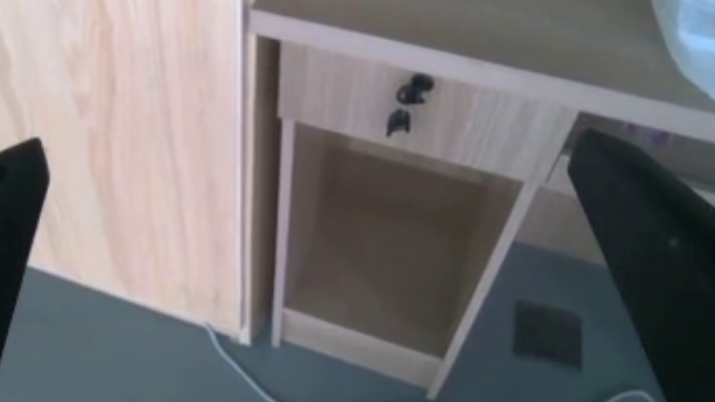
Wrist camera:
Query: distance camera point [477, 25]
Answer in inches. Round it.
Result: 22 inches.
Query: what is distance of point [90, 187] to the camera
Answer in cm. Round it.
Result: 75 centimetres.
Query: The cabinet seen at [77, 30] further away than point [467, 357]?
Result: No.
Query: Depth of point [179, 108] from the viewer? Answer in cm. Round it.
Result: 64 centimetres.
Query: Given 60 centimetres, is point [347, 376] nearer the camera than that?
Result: No.
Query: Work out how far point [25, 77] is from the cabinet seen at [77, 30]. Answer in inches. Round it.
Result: 4 inches.
